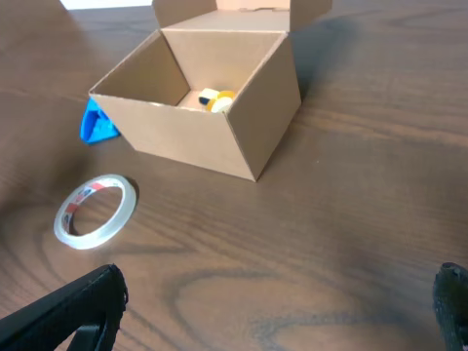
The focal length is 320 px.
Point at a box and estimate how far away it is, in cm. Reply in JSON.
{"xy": [217, 48], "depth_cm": 39.9}
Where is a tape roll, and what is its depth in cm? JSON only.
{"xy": [86, 242], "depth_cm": 34.0}
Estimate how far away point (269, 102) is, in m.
0.336
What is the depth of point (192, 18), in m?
0.466
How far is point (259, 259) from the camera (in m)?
0.291
